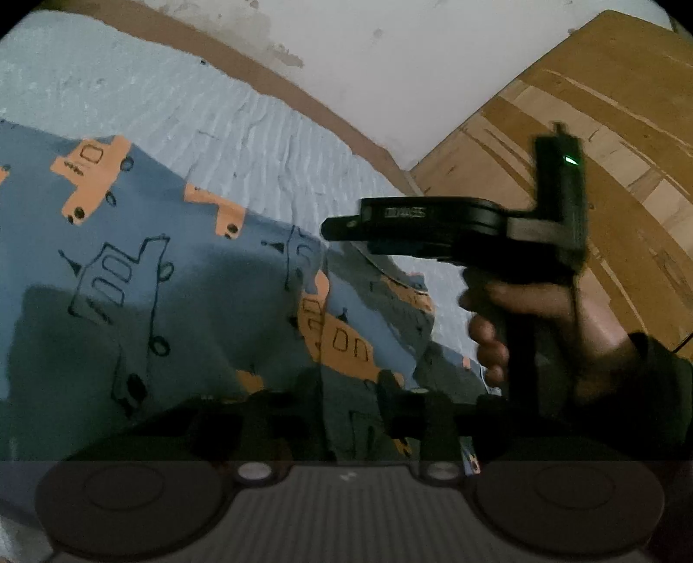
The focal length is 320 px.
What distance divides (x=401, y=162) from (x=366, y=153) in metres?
0.532

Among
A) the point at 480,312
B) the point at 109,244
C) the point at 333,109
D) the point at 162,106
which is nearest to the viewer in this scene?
the point at 109,244

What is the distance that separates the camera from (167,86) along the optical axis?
267 mm

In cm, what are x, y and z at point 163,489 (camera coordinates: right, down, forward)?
(-3.8, 3.7, 4.7)

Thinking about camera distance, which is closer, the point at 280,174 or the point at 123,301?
the point at 123,301

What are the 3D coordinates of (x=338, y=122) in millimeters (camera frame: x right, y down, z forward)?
(-54, -678, 1093)

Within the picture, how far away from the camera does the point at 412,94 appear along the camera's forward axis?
1.227 metres

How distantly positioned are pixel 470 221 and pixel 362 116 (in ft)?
4.514

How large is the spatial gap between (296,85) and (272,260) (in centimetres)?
128.8

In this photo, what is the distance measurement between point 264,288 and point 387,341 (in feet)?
0.330

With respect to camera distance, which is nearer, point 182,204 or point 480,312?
point 182,204

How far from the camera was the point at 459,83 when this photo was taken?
3.923ft

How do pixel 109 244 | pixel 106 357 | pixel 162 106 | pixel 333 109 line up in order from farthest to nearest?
pixel 333 109
pixel 162 106
pixel 109 244
pixel 106 357

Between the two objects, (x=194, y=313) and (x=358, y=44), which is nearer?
(x=194, y=313)

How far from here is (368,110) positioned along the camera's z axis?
1261 mm

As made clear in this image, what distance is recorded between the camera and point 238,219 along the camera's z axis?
0.190 metres

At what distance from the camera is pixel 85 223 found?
105 millimetres

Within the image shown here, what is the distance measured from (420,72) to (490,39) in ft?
1.346

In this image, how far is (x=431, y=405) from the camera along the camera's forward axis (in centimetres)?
9.3

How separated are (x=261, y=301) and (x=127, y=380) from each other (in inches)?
3.42

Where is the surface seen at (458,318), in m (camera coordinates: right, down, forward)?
(0.143, 0.025, 0.421)

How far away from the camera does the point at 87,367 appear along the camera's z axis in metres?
0.075

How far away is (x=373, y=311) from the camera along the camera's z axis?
0.794 ft
